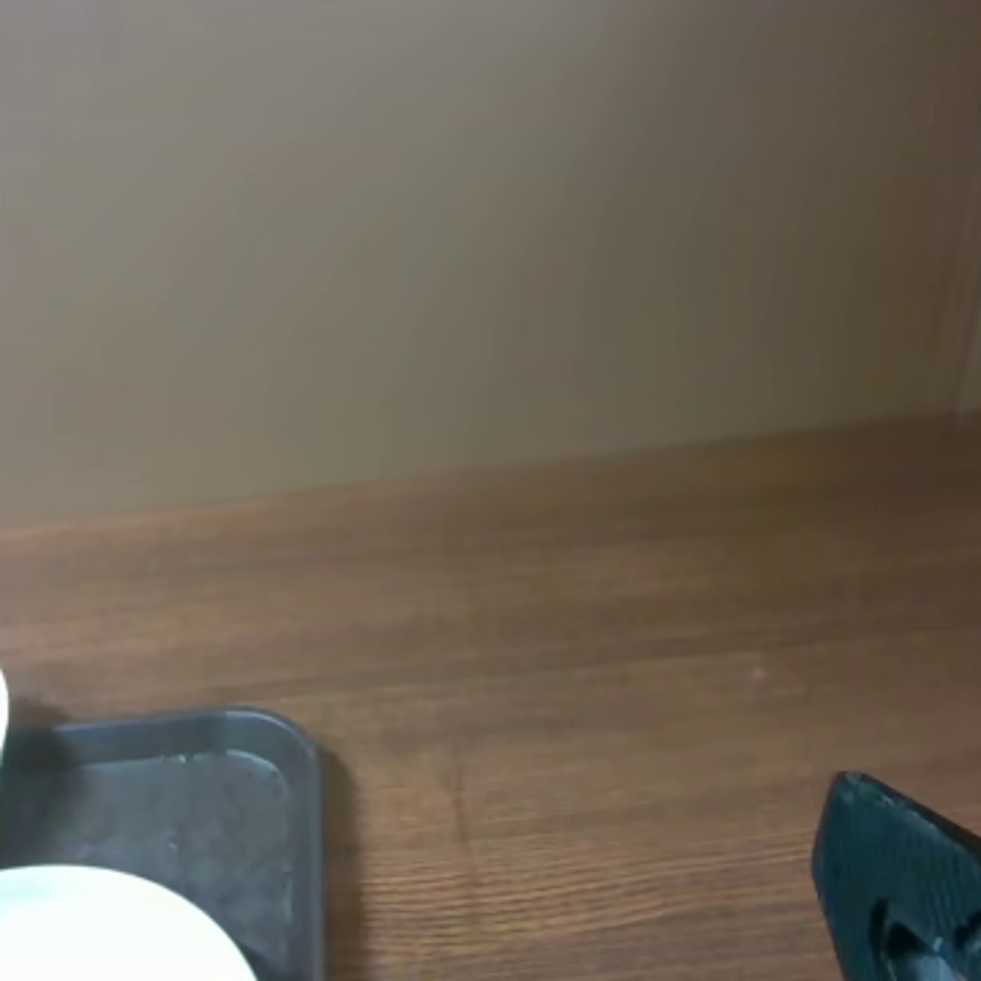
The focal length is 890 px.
### Sideways distance, fingertips to the grey tray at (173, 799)? (in mm) Format: JSON Use signs: + is right.
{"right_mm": -91}

### How far is the grey tray beyond where the jaws currently end, along the gripper axis? (in mm) Format: JSON
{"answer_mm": 202}

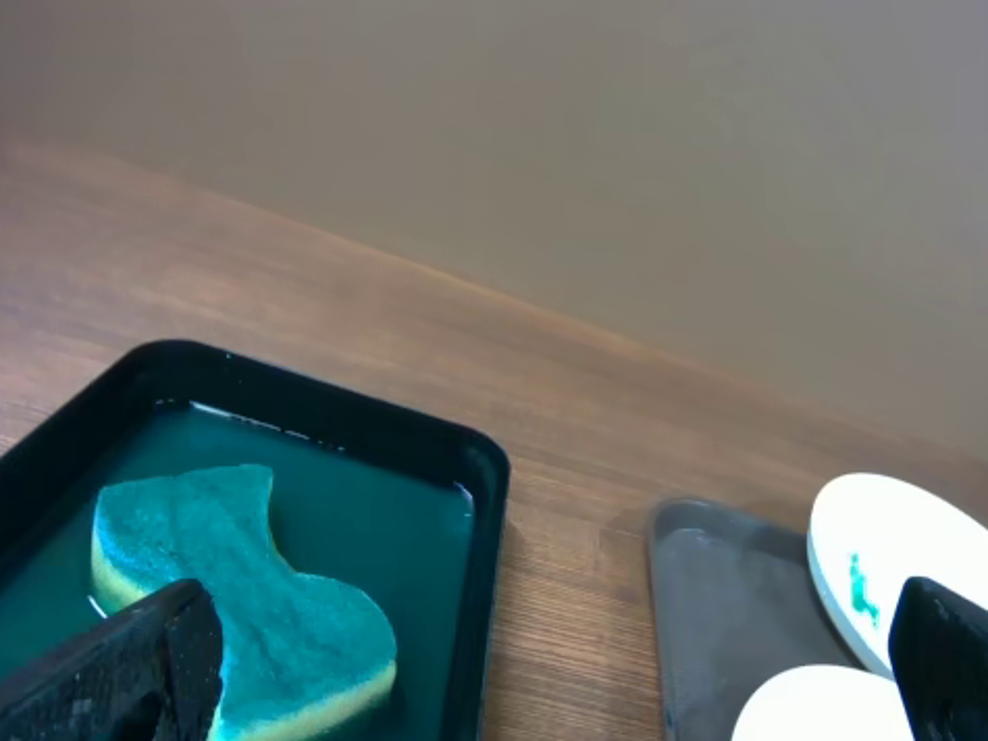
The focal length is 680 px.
### Sideways distance, fingertips to the grey tray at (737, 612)? (in mm) Format: JSON Use signs: + is right.
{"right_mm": 98}

### How far is the grey tray beyond where the jaws currently end, along the gripper axis? (in mm) Format: JSON
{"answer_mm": 201}

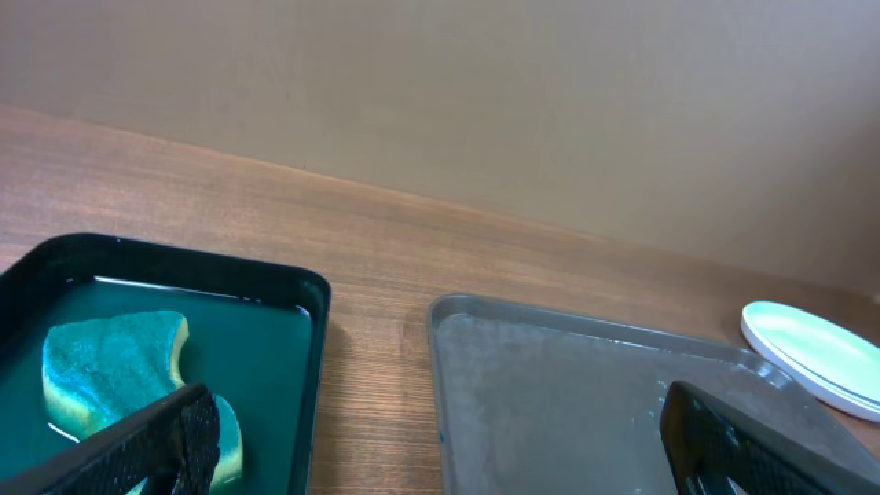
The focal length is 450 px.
### Sideways distance, fingertips to the grey tray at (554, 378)? (in mm) Format: JSON Count right as positive.
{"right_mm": 96}

### How far is the grey tray beyond where the jaws currently end, along the gripper axis? (in mm) Format: JSON
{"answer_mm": 219}

